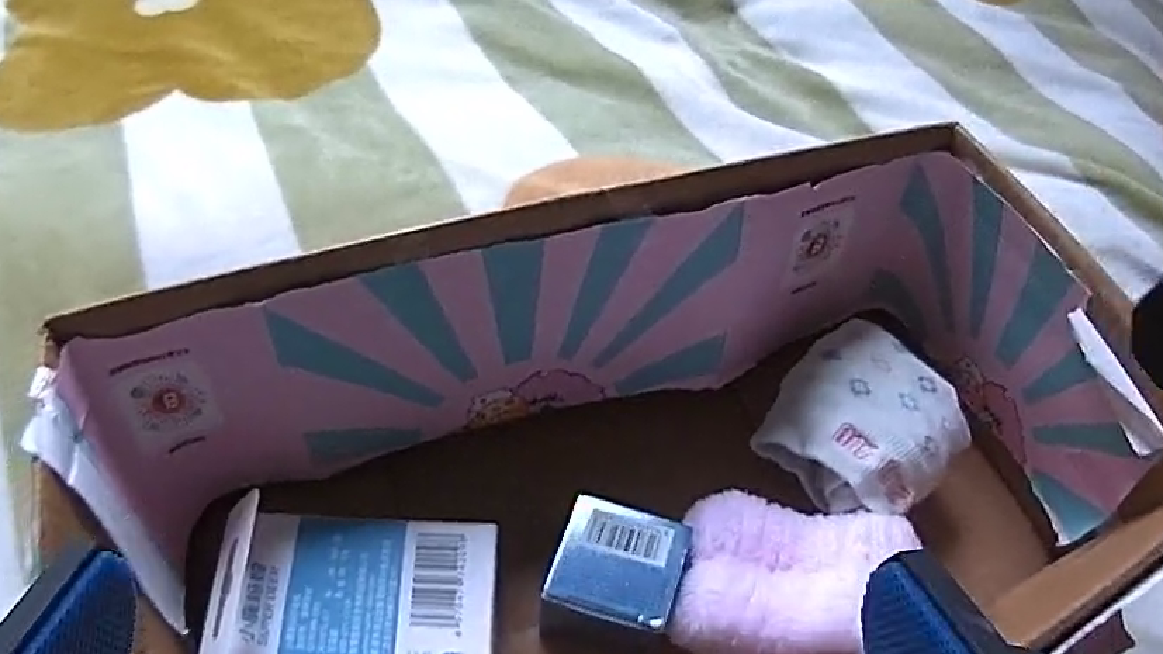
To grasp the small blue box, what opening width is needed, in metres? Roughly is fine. Approx. 0.04 m
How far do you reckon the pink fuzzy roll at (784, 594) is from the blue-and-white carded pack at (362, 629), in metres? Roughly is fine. Approx. 0.12 m
